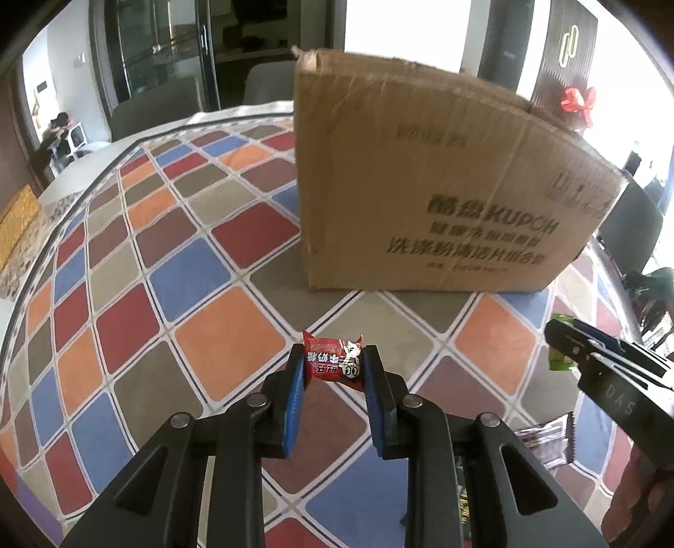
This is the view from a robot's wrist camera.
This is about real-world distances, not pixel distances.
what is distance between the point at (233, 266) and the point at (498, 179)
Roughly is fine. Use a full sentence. The Euclidean distance from the point at (233, 266) to the point at (498, 179) measures 20 cm.
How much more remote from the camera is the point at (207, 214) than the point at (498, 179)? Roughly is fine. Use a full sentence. The point at (207, 214) sits deeper in the scene than the point at (498, 179), by 15 cm.
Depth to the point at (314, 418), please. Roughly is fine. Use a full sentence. In camera coordinates, the point at (314, 418) has a depth of 14 cm.
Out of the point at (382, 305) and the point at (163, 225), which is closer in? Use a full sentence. Between the point at (382, 305) and the point at (163, 225), the one closer to the camera is the point at (382, 305).
